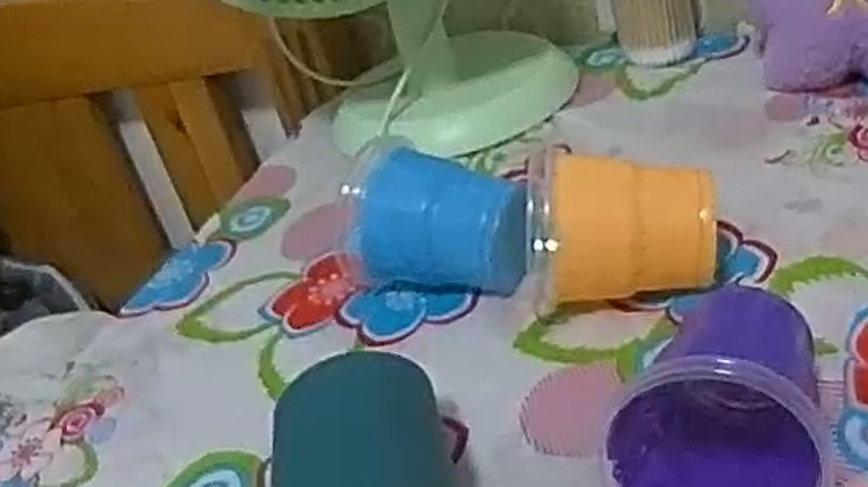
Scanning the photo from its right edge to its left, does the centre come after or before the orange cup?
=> After.
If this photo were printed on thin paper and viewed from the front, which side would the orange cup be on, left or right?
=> Right.
